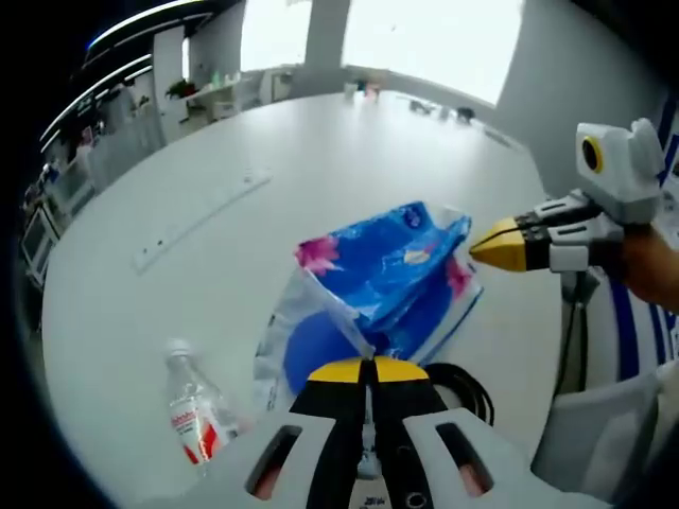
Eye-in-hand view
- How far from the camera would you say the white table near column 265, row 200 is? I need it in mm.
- Around 336 millimeters.
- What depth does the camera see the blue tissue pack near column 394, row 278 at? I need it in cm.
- Around 15 centimeters.
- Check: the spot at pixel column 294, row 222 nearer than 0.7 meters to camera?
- Yes.
